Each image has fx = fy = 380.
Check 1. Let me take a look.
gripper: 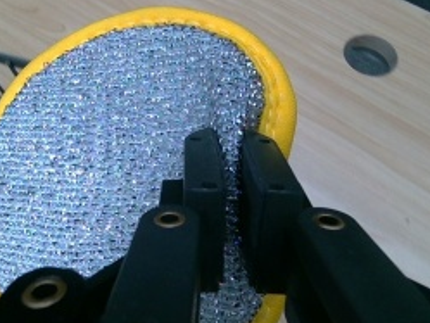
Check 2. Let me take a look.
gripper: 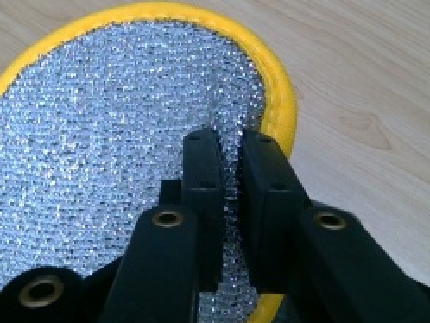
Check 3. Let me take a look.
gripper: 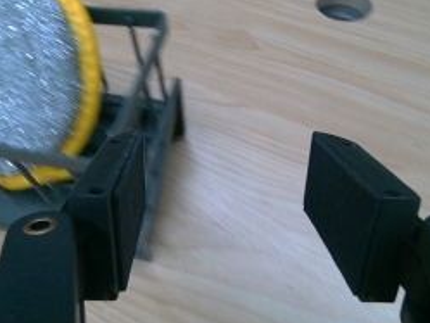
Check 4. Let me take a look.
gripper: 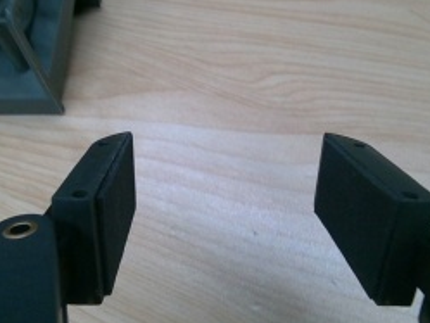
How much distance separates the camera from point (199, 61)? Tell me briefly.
I'd estimate 205 millimetres.

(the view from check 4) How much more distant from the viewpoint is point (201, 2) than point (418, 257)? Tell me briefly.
Estimated 155 millimetres.

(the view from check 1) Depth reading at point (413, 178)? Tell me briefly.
It's roughly 305 millimetres from the lens.

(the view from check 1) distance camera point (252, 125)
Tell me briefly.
It's about 111 millimetres away.

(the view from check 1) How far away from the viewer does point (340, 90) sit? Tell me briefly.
Point (340, 90) sits about 336 millimetres away.

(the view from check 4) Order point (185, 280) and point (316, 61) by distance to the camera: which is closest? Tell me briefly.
Point (185, 280) is in front.

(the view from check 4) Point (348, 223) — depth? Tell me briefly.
It's roughly 92 millimetres from the lens.

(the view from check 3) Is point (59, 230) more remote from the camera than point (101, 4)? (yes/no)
No

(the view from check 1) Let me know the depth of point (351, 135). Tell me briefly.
I'd say 319 millimetres.

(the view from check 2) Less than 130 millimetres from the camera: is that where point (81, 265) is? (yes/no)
Yes

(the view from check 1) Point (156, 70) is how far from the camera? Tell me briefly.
Estimated at 127 millimetres.

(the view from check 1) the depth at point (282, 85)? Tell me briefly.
About 120 millimetres from the camera.

